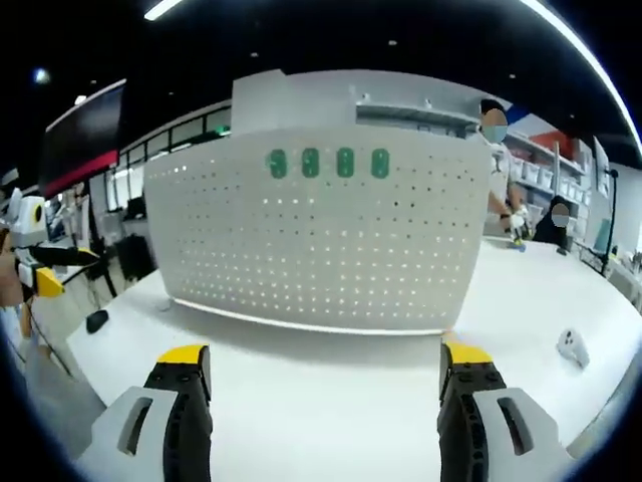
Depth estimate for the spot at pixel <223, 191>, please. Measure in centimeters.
about 33.7 centimeters
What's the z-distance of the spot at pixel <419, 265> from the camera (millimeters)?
about 333 millimeters
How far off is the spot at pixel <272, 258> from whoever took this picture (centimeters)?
about 36.8 centimeters
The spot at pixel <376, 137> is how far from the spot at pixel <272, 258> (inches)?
about 10.4 inches
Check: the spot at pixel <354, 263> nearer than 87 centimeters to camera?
yes
